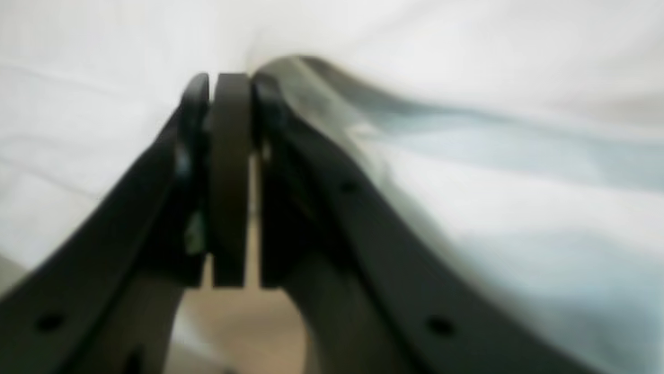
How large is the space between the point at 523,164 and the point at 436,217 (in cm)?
3.0

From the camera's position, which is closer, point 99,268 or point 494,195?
point 99,268

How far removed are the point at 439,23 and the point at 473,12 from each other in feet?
0.034

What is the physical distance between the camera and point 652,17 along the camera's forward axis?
143mm

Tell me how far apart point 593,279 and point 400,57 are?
0.086 metres

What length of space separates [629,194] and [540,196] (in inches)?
0.82

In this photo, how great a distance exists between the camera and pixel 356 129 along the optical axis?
0.177 meters

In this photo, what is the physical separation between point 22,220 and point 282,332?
0.567ft

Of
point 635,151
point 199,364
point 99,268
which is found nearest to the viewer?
point 99,268

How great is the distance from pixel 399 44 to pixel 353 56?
17mm

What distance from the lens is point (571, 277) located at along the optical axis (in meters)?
0.155

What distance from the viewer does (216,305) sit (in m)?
0.209

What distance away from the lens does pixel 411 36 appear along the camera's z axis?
16.9cm

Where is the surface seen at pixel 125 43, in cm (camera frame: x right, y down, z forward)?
(-10.3, -7.1, 22.8)

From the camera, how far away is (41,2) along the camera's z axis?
0.838 feet

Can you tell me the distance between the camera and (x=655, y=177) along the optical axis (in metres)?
0.146

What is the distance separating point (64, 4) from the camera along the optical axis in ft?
0.808

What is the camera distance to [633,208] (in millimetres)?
148

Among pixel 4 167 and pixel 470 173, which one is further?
pixel 4 167

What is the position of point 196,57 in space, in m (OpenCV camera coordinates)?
(-0.060, -0.058, 0.208)

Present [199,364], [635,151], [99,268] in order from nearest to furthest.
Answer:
[99,268] < [635,151] < [199,364]

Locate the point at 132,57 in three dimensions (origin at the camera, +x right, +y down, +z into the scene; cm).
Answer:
(-9.8, -6.4, 22.6)

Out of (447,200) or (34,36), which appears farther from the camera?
(34,36)
